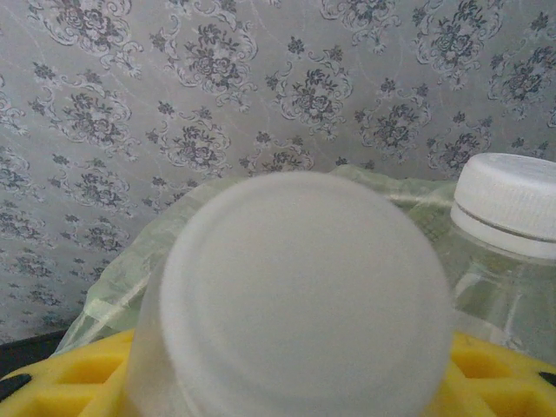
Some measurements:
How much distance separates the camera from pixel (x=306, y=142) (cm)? 31.9 cm from the camera.
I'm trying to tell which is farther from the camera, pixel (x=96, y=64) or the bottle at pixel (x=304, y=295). Pixel (x=96, y=64), it's more distant.
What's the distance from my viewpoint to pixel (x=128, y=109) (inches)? About 10.9 in from the camera.
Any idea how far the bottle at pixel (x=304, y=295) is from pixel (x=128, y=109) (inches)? The distance is about 10.8 in.
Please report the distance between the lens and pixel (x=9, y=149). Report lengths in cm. 29.3 cm or so.
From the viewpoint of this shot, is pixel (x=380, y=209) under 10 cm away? yes
